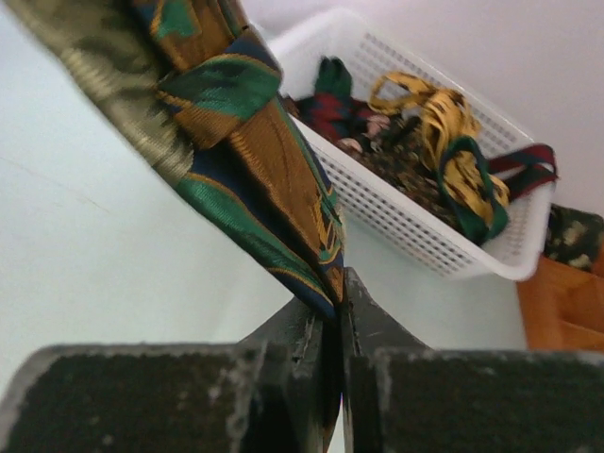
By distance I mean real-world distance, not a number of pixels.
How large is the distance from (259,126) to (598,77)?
59.8 centimetres

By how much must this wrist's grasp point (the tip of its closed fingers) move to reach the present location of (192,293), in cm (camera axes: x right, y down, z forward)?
(-10.8, 4.1, 22.2)

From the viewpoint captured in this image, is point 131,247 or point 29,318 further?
point 131,247

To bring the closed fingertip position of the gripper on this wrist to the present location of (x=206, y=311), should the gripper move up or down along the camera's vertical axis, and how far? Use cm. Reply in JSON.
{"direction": "down", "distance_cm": 5.7}

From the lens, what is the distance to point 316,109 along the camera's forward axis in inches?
20.47

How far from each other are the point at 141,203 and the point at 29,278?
11.0cm

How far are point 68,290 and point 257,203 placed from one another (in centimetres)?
32.0

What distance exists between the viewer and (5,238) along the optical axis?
0.35 meters

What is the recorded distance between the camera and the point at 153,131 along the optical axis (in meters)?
0.07

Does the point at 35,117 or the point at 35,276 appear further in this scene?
the point at 35,117

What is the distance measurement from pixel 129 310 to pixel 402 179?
1.023 feet

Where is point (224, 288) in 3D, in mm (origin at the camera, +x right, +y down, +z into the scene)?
(-71, 57, 382)

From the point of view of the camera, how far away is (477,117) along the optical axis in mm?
535

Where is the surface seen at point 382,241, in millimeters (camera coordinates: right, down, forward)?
(96, 17, 475)

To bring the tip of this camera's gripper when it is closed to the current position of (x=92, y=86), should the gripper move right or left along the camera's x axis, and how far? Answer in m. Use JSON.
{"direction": "left", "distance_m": 0.041}

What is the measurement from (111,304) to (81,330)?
2.9 centimetres

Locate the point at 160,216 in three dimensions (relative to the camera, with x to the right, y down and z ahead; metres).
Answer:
(-0.134, -0.010, 0.401)

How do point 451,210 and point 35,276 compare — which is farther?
point 451,210

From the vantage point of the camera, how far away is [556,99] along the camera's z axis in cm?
53.3

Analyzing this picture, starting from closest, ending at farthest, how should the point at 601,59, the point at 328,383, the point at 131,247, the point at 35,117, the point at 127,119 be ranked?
the point at 127,119, the point at 328,383, the point at 131,247, the point at 35,117, the point at 601,59

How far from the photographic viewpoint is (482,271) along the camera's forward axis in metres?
0.39

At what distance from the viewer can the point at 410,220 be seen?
1.314ft

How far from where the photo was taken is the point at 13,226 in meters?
0.35

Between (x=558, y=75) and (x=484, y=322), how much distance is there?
0.34m

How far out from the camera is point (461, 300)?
0.47 metres

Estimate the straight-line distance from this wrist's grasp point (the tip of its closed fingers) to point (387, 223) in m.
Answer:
0.29

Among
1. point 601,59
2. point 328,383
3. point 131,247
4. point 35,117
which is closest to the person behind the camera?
point 328,383
